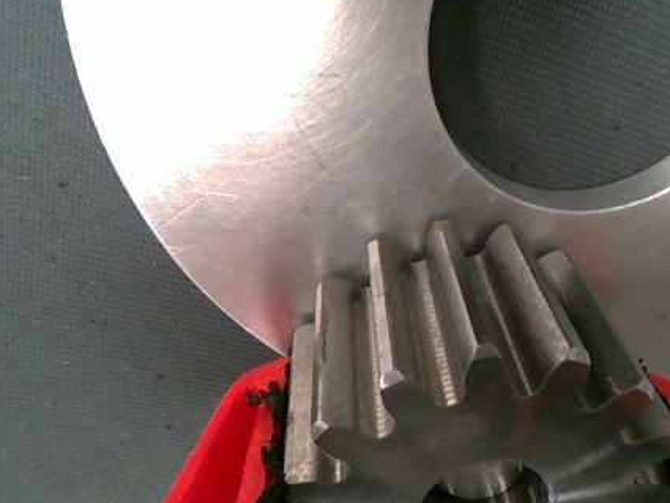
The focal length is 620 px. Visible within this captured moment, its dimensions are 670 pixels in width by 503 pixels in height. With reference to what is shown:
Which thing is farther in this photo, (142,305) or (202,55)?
(142,305)

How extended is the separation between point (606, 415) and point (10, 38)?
0.088 meters

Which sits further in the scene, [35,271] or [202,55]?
[35,271]

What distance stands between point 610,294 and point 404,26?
56 mm

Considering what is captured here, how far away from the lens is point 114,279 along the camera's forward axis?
0.339 ft

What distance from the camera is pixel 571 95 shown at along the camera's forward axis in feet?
0.291

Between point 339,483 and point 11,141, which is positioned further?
point 11,141

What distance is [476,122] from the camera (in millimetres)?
90

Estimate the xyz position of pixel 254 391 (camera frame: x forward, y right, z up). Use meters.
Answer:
(0.089, -0.011, -0.020)

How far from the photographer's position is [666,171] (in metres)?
0.092

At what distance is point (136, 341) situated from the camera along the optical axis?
110 mm

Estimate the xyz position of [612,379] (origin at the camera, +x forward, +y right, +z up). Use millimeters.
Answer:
(67, 32, -15)

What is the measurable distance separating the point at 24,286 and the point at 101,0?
0.164 feet

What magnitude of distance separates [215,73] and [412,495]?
0.188 ft

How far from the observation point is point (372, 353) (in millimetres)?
79

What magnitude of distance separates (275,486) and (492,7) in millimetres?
68

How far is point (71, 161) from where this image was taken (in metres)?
0.092

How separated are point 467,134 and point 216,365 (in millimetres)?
60

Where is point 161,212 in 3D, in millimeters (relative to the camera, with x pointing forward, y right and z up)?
(90, -24, 6)

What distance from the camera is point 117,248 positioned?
0.100 m

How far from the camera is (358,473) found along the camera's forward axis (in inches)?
2.78
